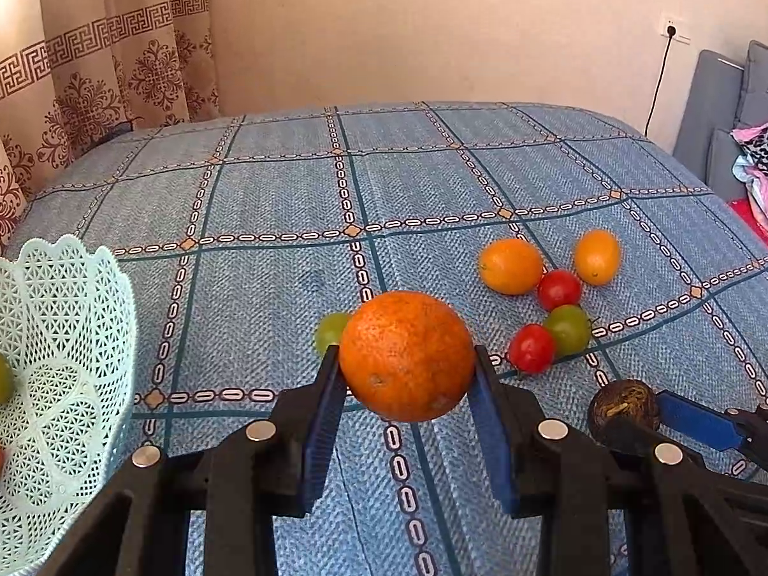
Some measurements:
Q1. Viewed from the camera, which direction does the large orange near (x=406, y=357) move if it trades places with the green tomato near (x=568, y=325): right or left?
A1. right

Q2. Would turning the camera left swing it away from or toward the blue cloth near (x=257, y=225)?
A2. toward

Q3. If you moved straight from the lens to each object at the same pace, which trip, to the large orange near (x=406, y=357) or the green tomato near (x=568, y=325), would be quicker?
A3. the large orange

Q4. With one ping from a sonar on the camera, would it pick up the echo off the large orange near (x=406, y=357) after the one off the green tomato near (x=568, y=325)?
A4. no

